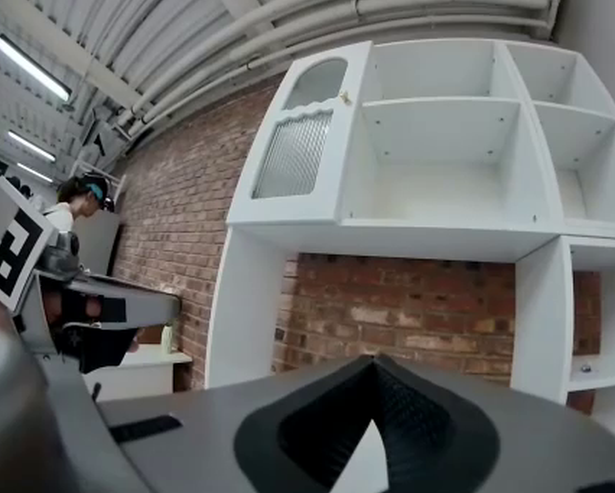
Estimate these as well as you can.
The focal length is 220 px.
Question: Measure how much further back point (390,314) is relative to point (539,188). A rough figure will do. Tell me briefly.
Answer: Roughly 34 centimetres.

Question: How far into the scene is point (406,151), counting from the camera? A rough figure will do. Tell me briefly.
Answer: Approximately 56 centimetres.

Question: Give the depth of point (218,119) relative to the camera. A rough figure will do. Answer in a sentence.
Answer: Its depth is about 153 centimetres.

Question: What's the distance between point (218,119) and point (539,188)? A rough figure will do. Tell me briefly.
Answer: Around 188 centimetres.

